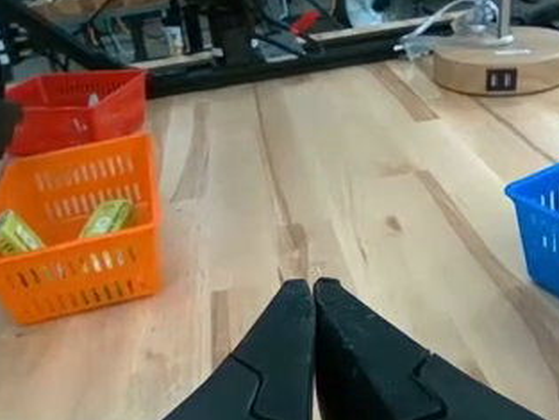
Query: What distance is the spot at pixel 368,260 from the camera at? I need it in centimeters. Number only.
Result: 37.0
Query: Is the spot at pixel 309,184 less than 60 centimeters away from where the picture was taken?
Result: Yes
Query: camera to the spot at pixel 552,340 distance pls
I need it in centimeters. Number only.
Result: 29.1
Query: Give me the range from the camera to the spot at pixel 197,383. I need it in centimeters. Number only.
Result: 29.7
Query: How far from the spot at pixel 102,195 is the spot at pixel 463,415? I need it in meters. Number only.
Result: 0.440
